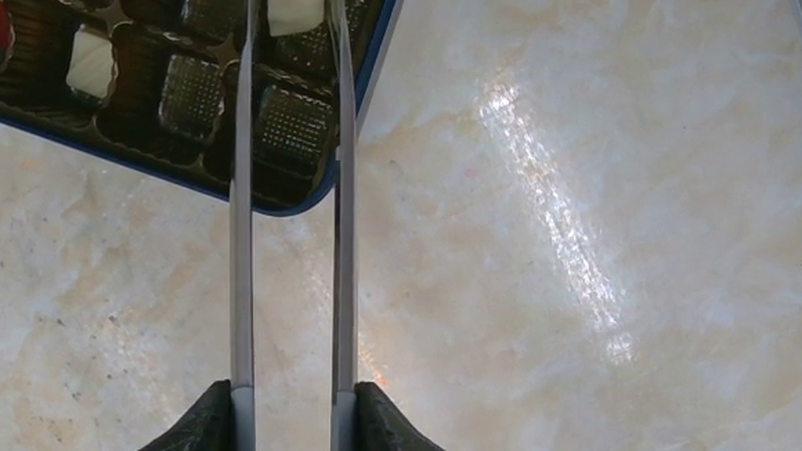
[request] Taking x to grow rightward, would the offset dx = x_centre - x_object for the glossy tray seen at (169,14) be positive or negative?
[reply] positive
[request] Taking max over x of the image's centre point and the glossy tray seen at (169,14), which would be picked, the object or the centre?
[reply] the centre
